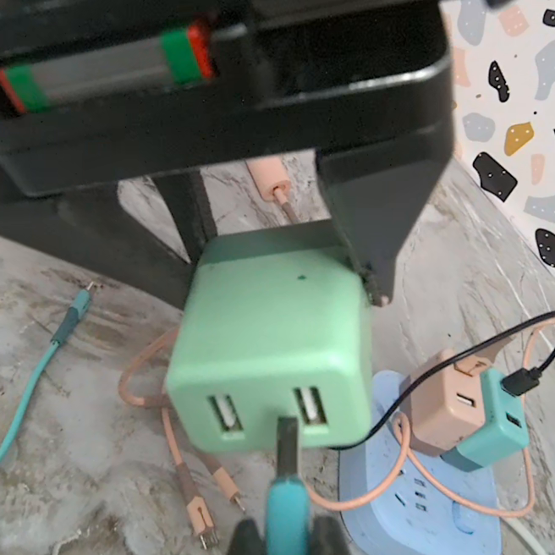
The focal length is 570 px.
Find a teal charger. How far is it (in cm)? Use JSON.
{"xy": [496, 442], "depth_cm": 31.1}
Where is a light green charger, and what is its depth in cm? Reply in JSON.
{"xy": [270, 357], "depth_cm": 11.0}
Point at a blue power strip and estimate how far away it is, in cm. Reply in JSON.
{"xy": [411, 530], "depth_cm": 29.7}
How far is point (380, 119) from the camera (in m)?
0.079
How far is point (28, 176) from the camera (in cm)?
8.9
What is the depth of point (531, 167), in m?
0.642
